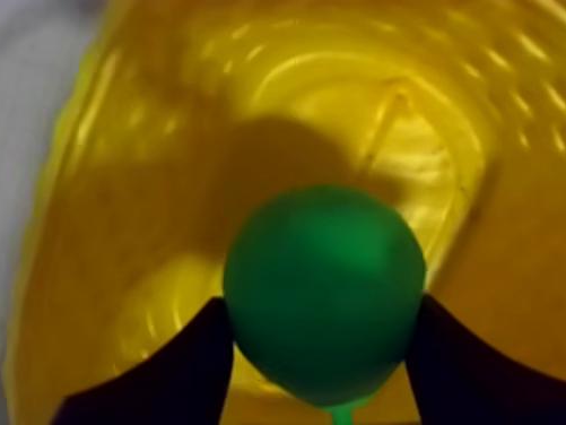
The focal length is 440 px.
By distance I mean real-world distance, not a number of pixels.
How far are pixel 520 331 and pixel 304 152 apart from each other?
12.6 centimetres

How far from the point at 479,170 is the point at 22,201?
10.18 inches

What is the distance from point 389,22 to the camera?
168 mm

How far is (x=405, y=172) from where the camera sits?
0.674 ft

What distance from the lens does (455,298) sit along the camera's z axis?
0.194m

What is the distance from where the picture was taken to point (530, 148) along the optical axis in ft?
0.554

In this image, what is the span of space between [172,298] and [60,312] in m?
0.082

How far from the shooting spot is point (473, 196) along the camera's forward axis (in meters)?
0.203

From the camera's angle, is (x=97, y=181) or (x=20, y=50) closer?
(x=97, y=181)

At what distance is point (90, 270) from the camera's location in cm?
16.0

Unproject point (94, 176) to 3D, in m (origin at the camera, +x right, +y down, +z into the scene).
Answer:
(-0.068, -0.013, 0.147)

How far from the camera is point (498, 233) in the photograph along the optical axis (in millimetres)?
184

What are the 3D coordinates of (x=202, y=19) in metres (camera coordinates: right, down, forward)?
(-0.031, -0.073, 0.153)

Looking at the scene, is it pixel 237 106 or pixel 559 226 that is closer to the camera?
pixel 559 226

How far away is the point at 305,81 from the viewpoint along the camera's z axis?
202 mm

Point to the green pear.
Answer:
(324, 277)

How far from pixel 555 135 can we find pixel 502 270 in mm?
63

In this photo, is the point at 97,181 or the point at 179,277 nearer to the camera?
the point at 97,181
